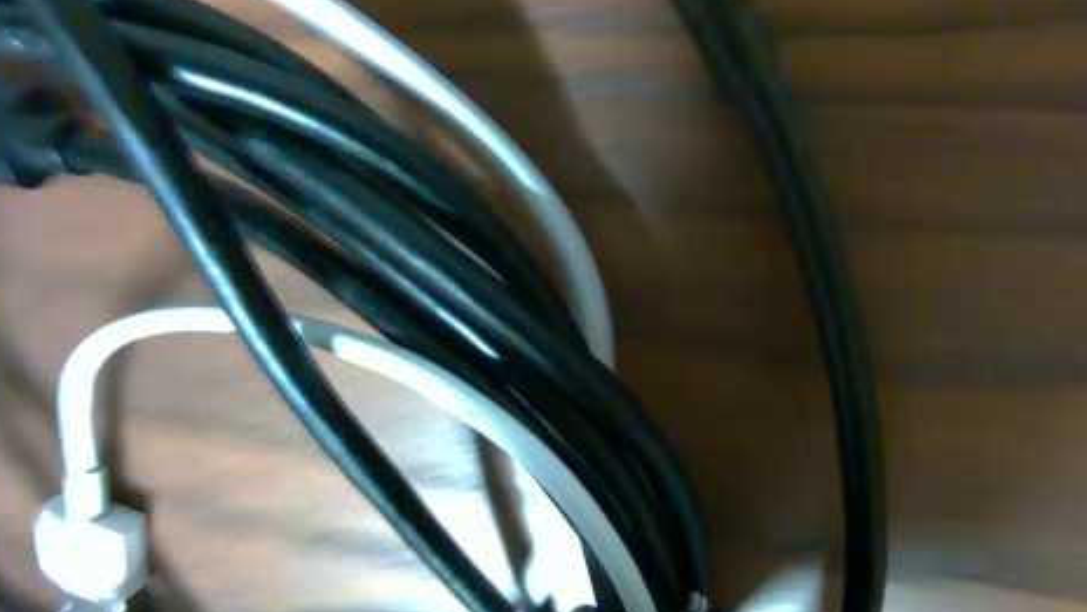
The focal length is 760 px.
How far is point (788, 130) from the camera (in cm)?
8.0
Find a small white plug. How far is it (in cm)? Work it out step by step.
Location: (92, 549)
Edges: (36, 549), (146, 549)
Span in the image = 146 − 36 = 110 px
Real span ≈ 1.7 cm
Depth = focal length × real span / span in the image = 760 × 1.7 / 110 = 11.7 cm
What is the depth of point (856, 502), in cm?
9.1
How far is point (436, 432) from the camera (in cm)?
10.1
